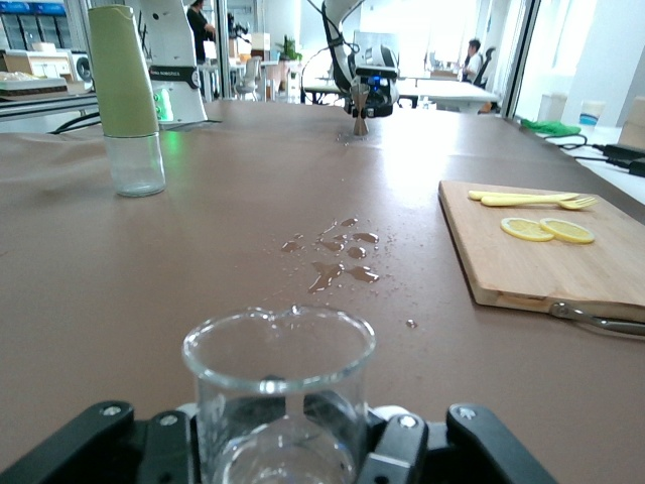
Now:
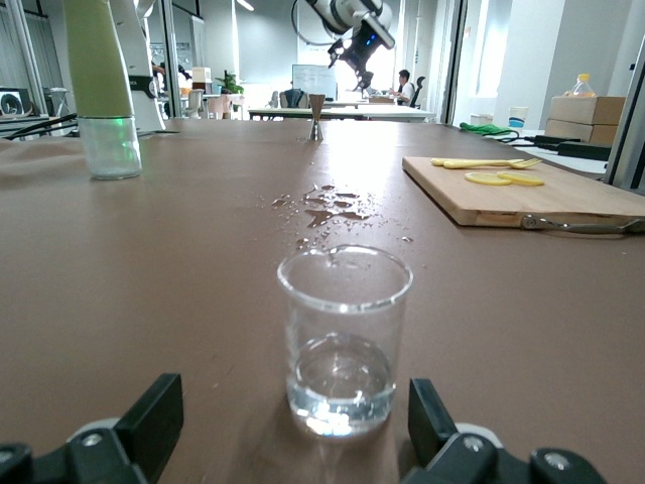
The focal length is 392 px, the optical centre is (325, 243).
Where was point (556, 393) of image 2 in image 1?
out of view
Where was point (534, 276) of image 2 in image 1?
[544, 409]
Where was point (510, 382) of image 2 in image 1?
out of view
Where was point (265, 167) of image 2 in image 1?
[291, 185]
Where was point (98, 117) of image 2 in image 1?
[122, 136]
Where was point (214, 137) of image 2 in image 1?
[253, 131]
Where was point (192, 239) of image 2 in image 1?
[185, 303]
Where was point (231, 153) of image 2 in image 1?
[263, 159]
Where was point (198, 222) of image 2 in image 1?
[198, 274]
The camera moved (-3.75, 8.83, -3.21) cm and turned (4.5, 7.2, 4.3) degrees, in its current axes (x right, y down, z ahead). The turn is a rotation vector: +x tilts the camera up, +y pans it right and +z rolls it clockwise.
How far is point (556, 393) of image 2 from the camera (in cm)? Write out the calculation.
Match in image 1: out of view, so can't triangulate
Depth by eye ≈ 16.7 cm
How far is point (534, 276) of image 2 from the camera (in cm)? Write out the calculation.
Match in image 1: (544, 409)
Lens distortion: small
With the camera's turn undone = (544, 409) rotated by (-4.5, -7.2, -4.3) degrees = (502, 420)
Disparity in y = 420 - 276 = 144 px
Pixels from centre = 420 - 243 = 177 px
Depth = (focal length × move down - pixels from centre × move ahead) / disparity = (392 × 8.83 - 177 × (-3.21)) / 144 = (3461.36 - (-568.17)) / 144 = 4029.53 / 144 = 28.0 cm
